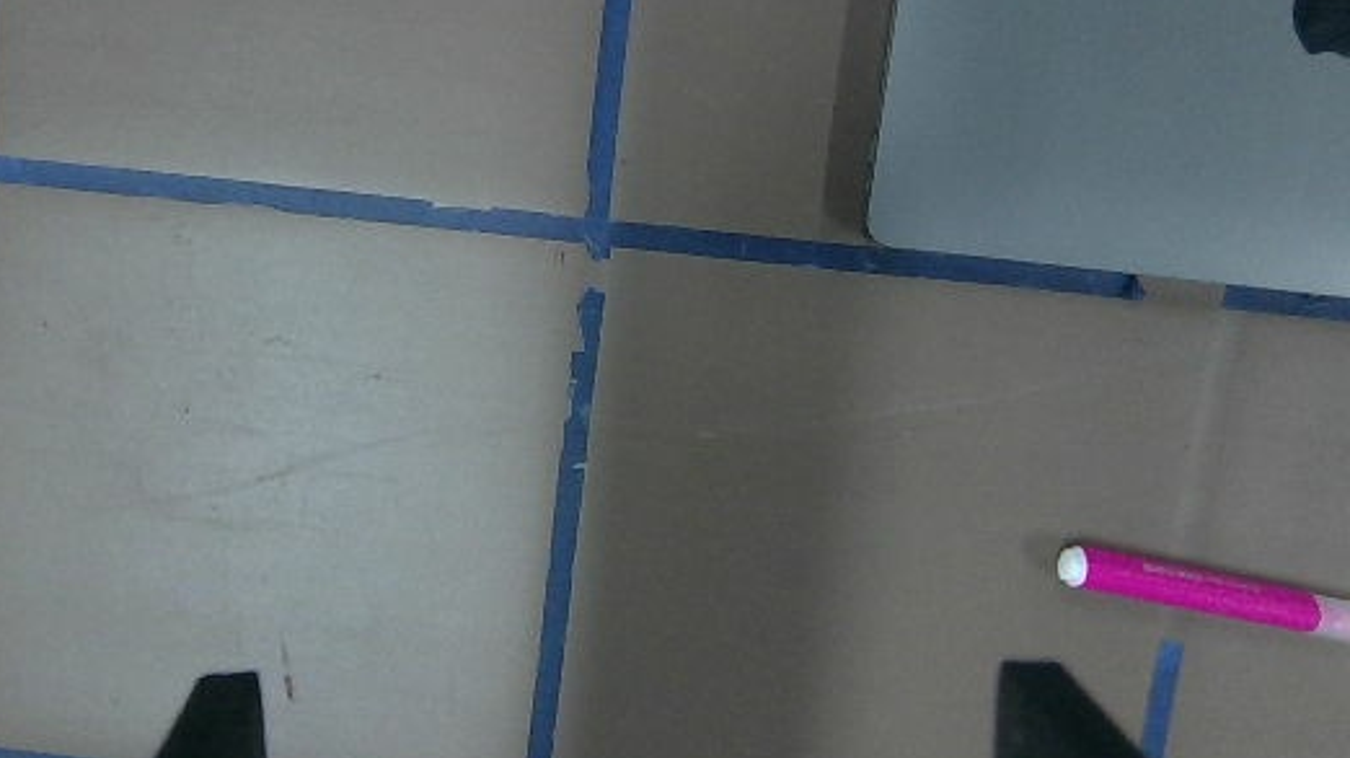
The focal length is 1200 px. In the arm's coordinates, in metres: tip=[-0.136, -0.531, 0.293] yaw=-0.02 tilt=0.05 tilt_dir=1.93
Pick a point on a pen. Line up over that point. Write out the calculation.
Pen: pixel (1087, 567)
Spot straight below the gripper: (582, 358)
Error right in the picture ≈ 0.191 m
Error up in the picture ≈ -0.082 m
Picture right, in the arm's axes = (cos(yaw), sin(yaw)) = (cos(-0.02), sin(-0.02)) = (1.000, -0.020)
Picture up, in the arm's axes = (-sin(yaw), cos(yaw)) = (0.020, 1.000)
Move = error right * picture right + error up * picture up = 0.191 * (1.000, -0.020) + (-0.082) * (0.020, 1.000) = (0.189, -0.086) m
Target = tip + move = (-0.136, -0.531) + (0.189, -0.086) = (0.053, -0.617) m
Distance to move = sqrt(0.189^2 + (-0.086)^2) = 0.208 m
Lined up to begin with (within 0.02 m)? 0.208 >= 0.02, so no
